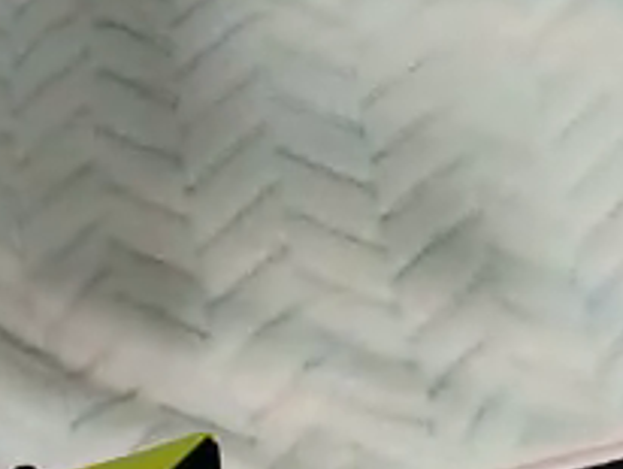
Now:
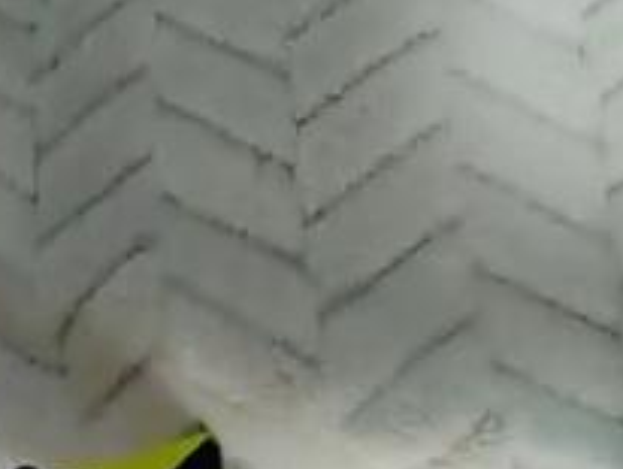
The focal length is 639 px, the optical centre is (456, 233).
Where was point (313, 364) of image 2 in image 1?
[204, 340]
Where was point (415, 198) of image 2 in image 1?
[261, 235]
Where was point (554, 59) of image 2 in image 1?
[345, 138]
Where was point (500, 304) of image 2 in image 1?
[316, 297]
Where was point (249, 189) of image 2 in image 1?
[160, 236]
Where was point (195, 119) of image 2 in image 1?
[124, 194]
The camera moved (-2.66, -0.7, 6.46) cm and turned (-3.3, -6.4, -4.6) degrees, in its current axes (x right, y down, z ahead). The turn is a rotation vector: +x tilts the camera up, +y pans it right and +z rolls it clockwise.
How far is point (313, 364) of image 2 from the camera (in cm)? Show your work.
Same point in image 1: (204, 340)
Lens distortion: too large to triangulate
Depth ≈ 10.2 cm
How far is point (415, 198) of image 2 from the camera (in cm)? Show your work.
Same point in image 1: (261, 235)
Lens distortion: too large to triangulate
Depth ≈ 10.8 cm
